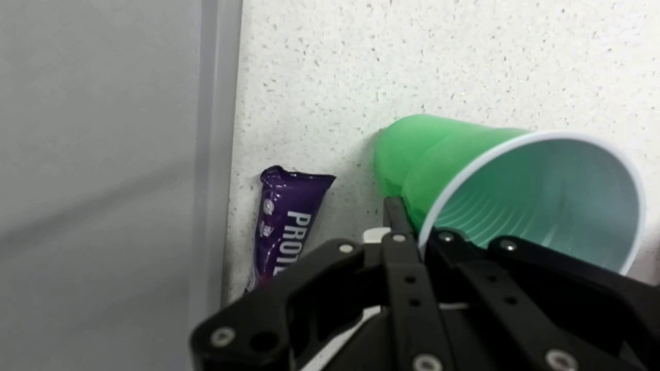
Query: Which is closest to the camera between the point at 612,217 and the point at 595,103? Answer in a sentence.
Result: The point at 612,217 sits closer.
Query: Can you tell how far the point at 2,273 is from the camera? Tell me briefly.
Result: About 8.4 inches from the camera.
Query: Can you tell how far the point at 161,195 is from the camera? Tell me briefly.
Result: 8.8 inches.
Query: The point at 503,65 nearer to the lens than the point at 201,171?
Result: Nope.
Query: I want to know how far the point at 612,217 is from the point at 503,65. Tell me briefly.
Result: About 5.9 inches, straight-line.
